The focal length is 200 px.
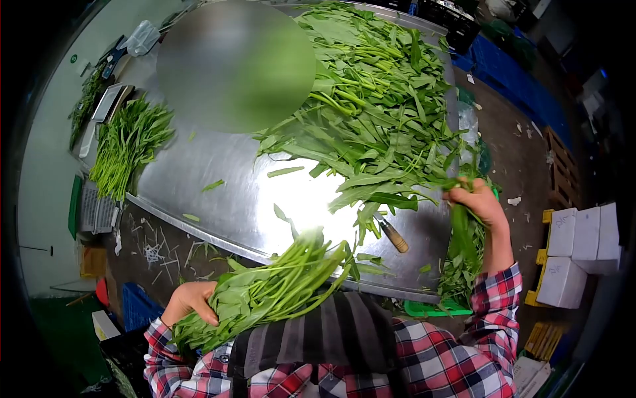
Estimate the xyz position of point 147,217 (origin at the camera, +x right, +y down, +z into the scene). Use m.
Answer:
(-1.507, 0.154, 1.280)

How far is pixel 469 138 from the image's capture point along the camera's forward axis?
0.792 m

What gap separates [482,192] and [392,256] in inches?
10.75

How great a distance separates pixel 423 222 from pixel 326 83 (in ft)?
1.326

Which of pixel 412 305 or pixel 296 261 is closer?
pixel 296 261

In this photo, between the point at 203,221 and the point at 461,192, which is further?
the point at 203,221

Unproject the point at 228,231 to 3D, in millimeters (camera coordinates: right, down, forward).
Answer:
(-245, 84, 490)

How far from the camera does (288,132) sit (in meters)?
0.518

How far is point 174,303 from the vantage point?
247 millimetres

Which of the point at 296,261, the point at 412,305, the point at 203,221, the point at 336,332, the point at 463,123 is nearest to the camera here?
the point at 336,332

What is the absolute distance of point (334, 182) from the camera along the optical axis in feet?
1.648

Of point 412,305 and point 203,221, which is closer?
point 203,221

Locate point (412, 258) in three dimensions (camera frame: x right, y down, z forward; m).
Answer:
(0.226, 0.146, 0.460)

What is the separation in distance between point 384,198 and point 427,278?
240mm

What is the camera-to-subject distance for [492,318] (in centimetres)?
19.3

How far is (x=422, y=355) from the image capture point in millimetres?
156

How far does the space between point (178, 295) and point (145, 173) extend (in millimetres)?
549

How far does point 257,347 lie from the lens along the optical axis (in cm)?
17.3

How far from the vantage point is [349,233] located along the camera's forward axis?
1.572 ft

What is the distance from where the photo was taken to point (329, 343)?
0.183 meters

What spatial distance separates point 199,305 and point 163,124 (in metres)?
0.643

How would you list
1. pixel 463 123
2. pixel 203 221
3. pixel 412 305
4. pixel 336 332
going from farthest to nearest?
pixel 463 123
pixel 412 305
pixel 203 221
pixel 336 332

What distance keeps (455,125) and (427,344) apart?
0.604 m
